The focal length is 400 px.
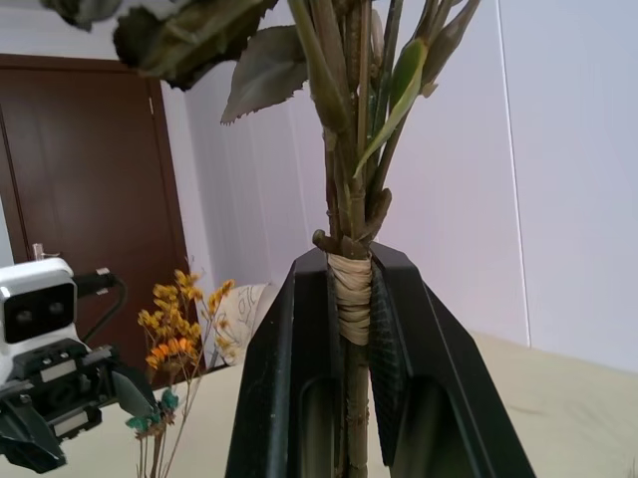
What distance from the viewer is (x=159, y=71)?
72mm

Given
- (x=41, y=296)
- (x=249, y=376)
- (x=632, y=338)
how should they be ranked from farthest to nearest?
(x=632, y=338) > (x=41, y=296) > (x=249, y=376)

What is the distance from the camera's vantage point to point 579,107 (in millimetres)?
580

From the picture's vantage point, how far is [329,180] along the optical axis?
0.260ft

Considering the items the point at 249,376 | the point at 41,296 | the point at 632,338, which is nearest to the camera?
the point at 249,376

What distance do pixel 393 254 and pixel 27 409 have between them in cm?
26.3

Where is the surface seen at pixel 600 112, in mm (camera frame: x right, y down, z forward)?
(414, -184, 560)

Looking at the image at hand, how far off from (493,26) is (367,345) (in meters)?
0.747

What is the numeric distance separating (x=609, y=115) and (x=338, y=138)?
65.5 cm

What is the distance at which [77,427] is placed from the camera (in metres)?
0.265

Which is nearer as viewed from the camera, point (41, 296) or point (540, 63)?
point (41, 296)

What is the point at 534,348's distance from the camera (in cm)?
69.9

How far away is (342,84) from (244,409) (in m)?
0.055

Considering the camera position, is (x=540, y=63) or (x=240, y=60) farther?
(x=540, y=63)

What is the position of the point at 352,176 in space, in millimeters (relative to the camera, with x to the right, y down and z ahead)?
(7, -12, 74)

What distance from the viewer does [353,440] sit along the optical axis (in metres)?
0.093

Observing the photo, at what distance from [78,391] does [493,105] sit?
0.720 m

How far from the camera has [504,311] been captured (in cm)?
73.5

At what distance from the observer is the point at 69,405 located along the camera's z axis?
26.4 centimetres

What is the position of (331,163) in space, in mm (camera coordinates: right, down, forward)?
(3, -15, 76)

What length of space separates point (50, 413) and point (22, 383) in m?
0.028

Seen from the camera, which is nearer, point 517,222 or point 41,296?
point 41,296

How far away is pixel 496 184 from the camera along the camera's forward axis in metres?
0.711
